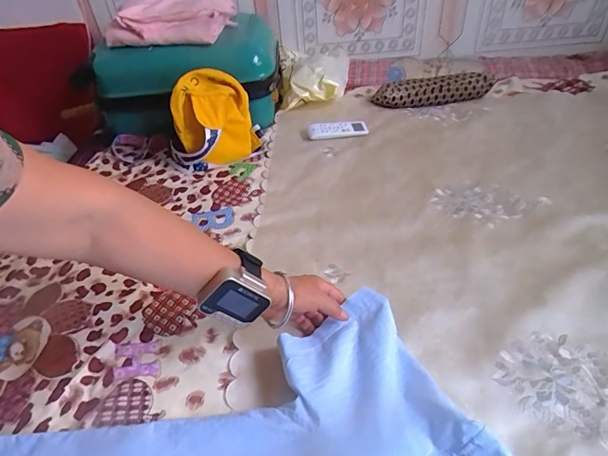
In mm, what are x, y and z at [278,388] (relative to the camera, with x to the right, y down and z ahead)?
(-30, 184, 461)

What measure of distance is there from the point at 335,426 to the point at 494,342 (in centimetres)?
23.3

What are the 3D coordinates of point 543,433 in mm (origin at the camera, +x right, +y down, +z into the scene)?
(250, 215, 430)

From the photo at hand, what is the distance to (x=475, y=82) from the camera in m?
1.012

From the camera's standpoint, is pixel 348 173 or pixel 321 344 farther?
pixel 348 173

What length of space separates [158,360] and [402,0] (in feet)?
3.466

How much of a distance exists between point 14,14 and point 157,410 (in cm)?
114.9

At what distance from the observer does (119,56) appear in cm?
83.5

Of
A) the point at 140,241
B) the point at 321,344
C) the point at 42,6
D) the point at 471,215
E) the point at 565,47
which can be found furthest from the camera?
the point at 565,47

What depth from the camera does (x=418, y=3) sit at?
1056mm

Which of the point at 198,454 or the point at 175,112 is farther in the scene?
the point at 175,112

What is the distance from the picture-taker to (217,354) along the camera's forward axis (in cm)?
49.8

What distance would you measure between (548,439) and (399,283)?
24.6 centimetres

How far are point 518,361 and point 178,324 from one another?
1.405 ft

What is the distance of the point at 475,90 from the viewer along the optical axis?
1.021 metres

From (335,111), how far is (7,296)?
75.2 cm

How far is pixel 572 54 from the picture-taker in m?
1.179

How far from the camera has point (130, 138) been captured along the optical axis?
942mm

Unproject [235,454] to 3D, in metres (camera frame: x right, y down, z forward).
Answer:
(-0.068, 0.225, 0.398)

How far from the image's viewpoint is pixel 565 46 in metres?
1.162

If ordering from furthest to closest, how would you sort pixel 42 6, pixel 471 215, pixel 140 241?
1. pixel 42 6
2. pixel 471 215
3. pixel 140 241

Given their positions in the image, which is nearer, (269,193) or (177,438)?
(177,438)

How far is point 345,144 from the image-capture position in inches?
34.61
